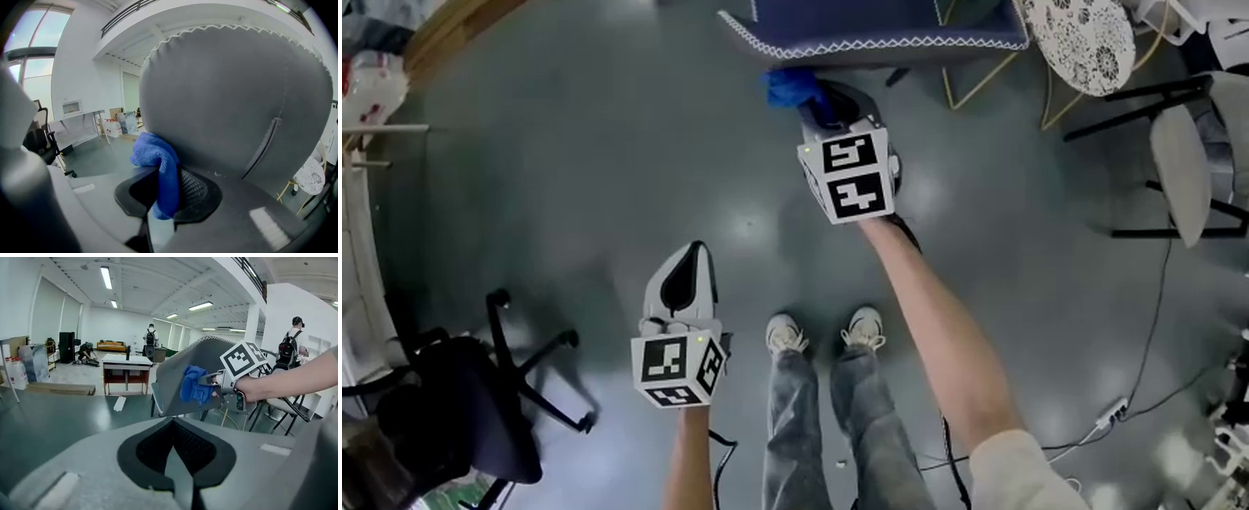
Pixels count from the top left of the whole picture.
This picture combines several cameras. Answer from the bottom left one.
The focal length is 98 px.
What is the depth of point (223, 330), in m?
5.052
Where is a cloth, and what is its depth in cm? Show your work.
Position in the image: (193, 386)
Endpoints: (182, 382), (214, 388)
Apparent size = √((214 - 182)² + (388 - 382)²) = 33 px
True size ≈ 10.8 cm
Distance = focal length × true size / apparent size = 98 × 10.8 / 33 = 32.1 cm
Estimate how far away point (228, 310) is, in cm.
306.9
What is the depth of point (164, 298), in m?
3.444
